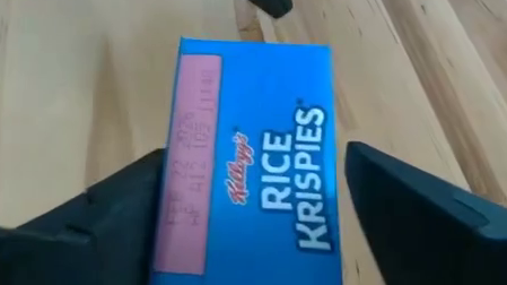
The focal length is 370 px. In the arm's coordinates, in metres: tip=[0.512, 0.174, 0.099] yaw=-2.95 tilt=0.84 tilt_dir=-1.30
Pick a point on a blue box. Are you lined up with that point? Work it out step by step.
Blue box: at (247, 233)
Where the gripper would land if it went straight down: (260, 156)
Error right in the picture: about -0.004 m
Error up in the picture: about -0.024 m
Picture right, in the arm's axes = (cos(yaw), sin(yaw)) = (cos(-2.95), sin(-2.95)) = (-0.982, -0.190)
Picture up, in the arm's axes = (-sin(yaw), cos(yaw)) = (0.190, -0.982)
Move = error right * picture right + error up * picture up = -0.004 * (-0.982, -0.190) + (-0.024) * (0.190, -0.982) = (-0.001, 0.024) m
New position = tip + move = (0.512, 0.174) + (-0.001, 0.024) = (0.511, 0.198) m
Distance to move = sqrt((-0.001)^2 + 0.024^2) = 0.024 m
Lined up (within 0.02 m)? 0.024 >= 0.02, so no
